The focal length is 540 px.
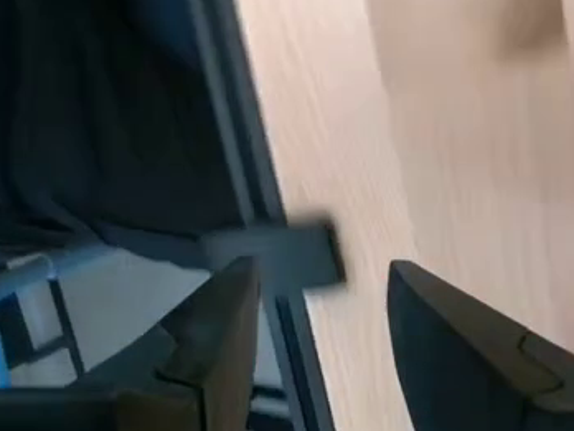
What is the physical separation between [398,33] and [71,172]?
44.9 centimetres

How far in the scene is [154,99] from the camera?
1.594 ft

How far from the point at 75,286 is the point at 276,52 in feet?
5.934

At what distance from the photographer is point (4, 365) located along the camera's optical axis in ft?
1.622

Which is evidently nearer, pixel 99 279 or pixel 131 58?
pixel 131 58

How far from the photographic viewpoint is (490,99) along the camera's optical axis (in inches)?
5.26

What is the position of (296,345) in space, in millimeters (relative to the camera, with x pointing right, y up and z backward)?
(3, -47, -198)

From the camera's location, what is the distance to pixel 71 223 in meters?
0.562

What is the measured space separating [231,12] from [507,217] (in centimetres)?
10.4

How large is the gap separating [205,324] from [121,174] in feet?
1.487

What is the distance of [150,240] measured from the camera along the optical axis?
535mm

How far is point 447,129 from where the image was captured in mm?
142

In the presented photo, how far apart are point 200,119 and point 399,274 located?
15.46 inches

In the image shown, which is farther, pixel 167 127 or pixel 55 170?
pixel 55 170

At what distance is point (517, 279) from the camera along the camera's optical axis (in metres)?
0.144

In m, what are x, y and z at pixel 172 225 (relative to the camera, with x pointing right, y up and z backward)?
(-0.109, -0.009, -0.506)

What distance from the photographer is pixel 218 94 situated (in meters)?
0.183

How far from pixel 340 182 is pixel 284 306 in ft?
0.175

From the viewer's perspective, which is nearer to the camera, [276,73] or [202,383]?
[202,383]

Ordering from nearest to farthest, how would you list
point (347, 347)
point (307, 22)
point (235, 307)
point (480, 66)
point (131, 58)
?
point (235, 307)
point (480, 66)
point (307, 22)
point (347, 347)
point (131, 58)

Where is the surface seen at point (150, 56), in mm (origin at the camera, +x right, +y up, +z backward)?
(-133, 155, -512)

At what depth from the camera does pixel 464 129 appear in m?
0.140

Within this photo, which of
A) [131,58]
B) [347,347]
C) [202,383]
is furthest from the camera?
[131,58]
